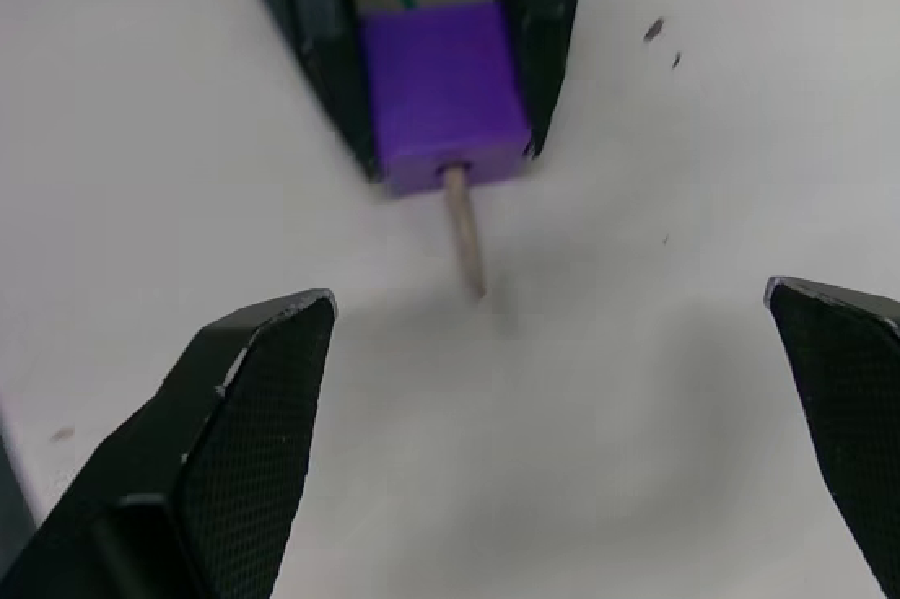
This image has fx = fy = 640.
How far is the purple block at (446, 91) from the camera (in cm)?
11.9
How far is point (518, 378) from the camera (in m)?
0.136
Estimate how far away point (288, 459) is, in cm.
8.2
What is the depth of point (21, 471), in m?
0.123
